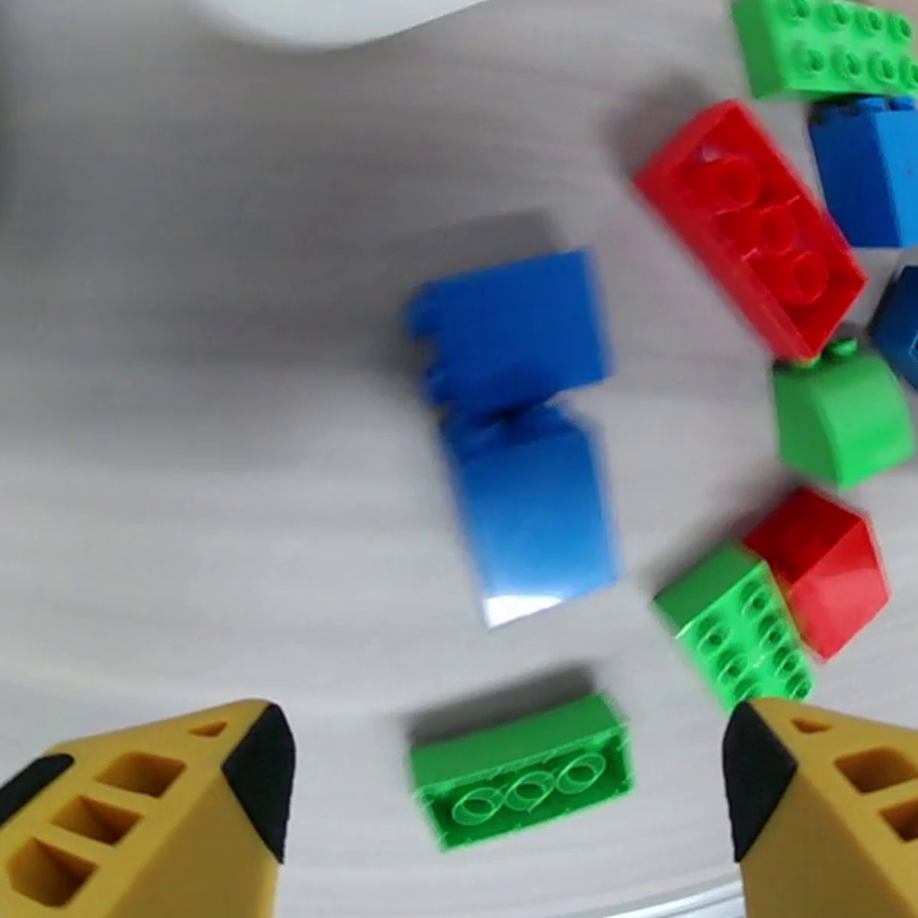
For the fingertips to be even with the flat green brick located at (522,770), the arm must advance 4.7 centimeters.
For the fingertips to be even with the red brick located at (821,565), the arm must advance 6.8 centimeters.
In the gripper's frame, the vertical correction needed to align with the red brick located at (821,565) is 2.2 centimeters down.
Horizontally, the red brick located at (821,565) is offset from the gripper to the right.
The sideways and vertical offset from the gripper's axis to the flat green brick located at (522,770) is 0.8 centimeters to the right and 7.8 centimeters down.
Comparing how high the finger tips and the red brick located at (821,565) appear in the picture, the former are lower.
